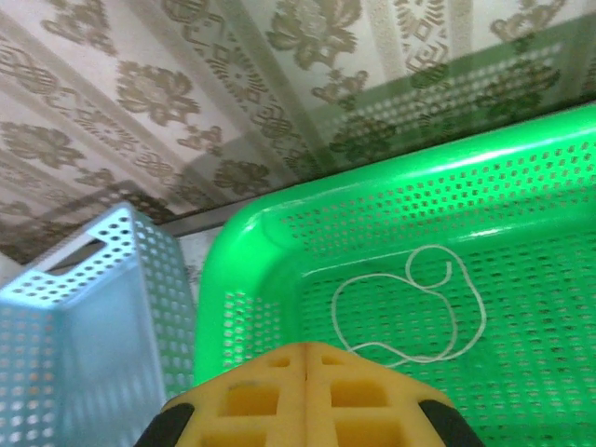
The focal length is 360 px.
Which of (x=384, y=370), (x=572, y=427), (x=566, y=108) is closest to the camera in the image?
(x=384, y=370)

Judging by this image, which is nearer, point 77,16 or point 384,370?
point 384,370

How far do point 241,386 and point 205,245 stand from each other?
366mm

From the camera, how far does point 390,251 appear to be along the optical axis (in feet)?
1.058

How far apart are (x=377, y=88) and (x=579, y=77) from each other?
0.579 ft

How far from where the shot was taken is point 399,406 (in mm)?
61

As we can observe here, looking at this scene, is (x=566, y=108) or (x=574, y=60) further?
(x=566, y=108)

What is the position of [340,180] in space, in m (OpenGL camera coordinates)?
(0.029, 0.032, -0.269)

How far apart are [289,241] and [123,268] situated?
0.253 meters

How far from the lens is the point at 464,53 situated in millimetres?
284

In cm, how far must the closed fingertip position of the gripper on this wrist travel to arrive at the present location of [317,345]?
0.8

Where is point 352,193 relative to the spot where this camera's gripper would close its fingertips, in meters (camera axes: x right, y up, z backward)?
(0.037, 0.058, -0.174)

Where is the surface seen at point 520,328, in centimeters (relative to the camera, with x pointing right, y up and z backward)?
(16.3, -7.8, -26.8)

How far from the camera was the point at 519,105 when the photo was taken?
1.106 ft

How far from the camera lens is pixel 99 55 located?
0.264 meters

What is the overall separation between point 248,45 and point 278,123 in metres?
0.086

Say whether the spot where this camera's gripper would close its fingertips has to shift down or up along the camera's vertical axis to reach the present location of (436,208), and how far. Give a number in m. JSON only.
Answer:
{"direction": "up", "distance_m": 0.047}

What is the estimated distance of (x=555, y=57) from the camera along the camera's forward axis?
0.959 feet

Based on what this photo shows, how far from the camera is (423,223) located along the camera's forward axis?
11.73 inches

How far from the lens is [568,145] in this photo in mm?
229

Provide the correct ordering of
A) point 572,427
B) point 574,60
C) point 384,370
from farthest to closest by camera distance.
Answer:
point 574,60, point 572,427, point 384,370

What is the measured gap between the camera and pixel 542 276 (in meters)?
0.275

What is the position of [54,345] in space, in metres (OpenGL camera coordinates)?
(-0.299, -0.148, -0.437)

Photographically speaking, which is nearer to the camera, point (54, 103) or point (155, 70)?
point (155, 70)

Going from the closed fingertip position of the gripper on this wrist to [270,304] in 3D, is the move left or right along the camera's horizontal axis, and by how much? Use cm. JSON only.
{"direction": "left", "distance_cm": 2.8}

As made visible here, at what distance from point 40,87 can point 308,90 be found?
215 mm

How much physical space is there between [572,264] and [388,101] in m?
0.195
